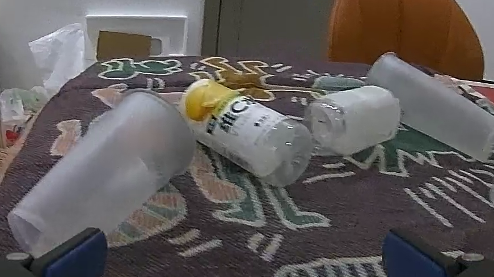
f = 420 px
**Question:** Test: the frosted translucent cup width greater than 15 cm?
**Answer:** no

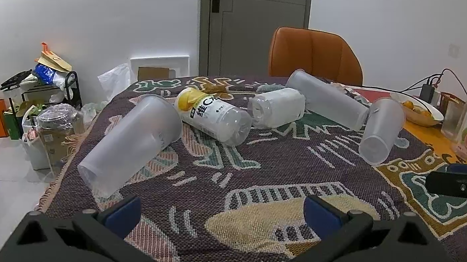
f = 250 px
**Question:** Test: the yellow-capped bottle width greater than 10 cm?
**Answer:** no

